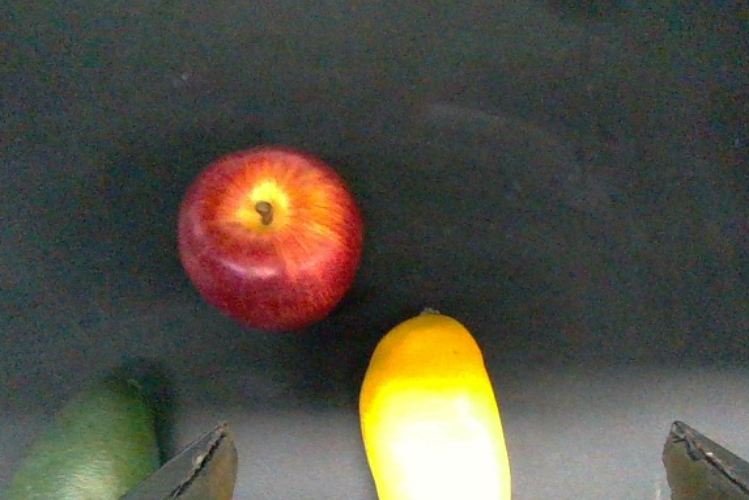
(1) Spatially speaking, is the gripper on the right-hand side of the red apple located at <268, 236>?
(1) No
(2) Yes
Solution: (2) Yes
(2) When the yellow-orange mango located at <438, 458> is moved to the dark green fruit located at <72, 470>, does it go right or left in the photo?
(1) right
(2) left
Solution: (2) left
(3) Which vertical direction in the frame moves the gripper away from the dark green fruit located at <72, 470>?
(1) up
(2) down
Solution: (1) up
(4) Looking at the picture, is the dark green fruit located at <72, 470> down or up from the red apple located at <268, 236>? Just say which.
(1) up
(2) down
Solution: (2) down
